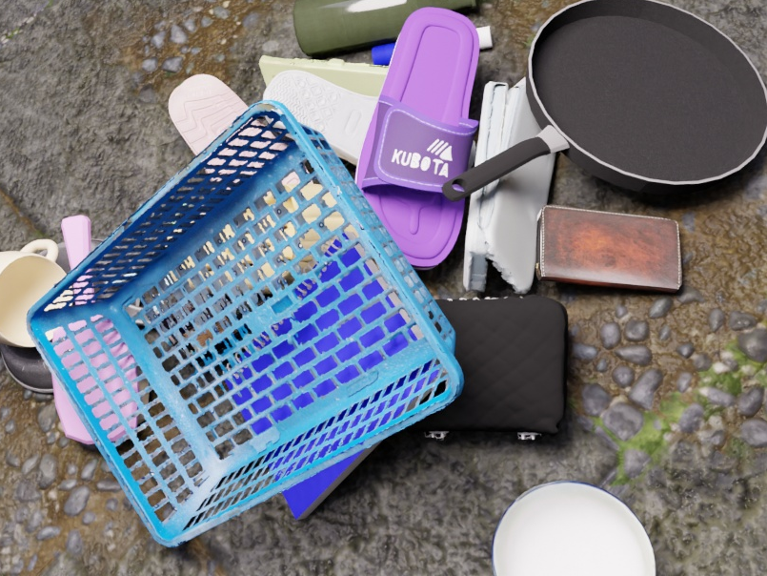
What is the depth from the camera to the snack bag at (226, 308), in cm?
89.3
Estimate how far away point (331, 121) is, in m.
0.880
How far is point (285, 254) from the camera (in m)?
0.829
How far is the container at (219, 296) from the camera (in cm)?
74.1
